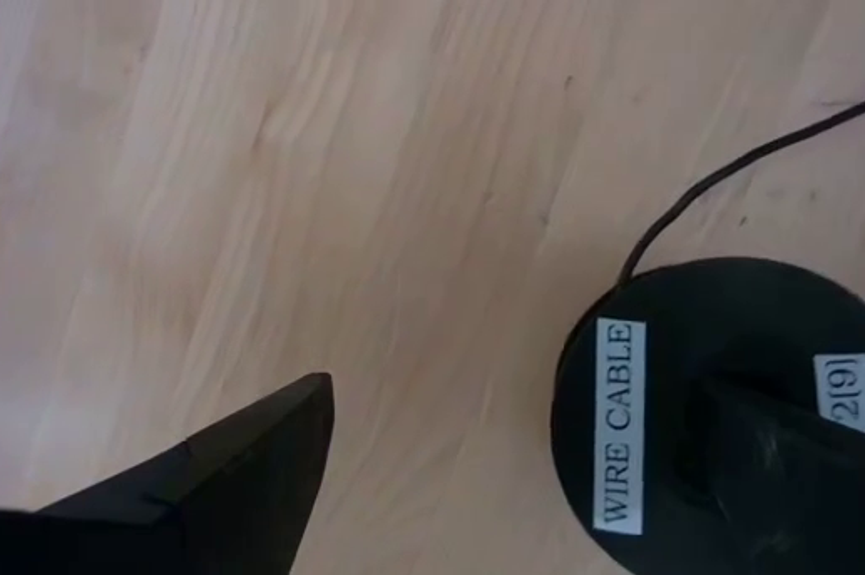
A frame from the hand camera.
Left/right offset of the round black puck at <693, 336> with respect to the end effector (m)?
right by 0.036m
To aim straight at the round black puck at <693, 336>, how far up or down in the gripper frame should the gripper travel (m)?
up by 0.013m
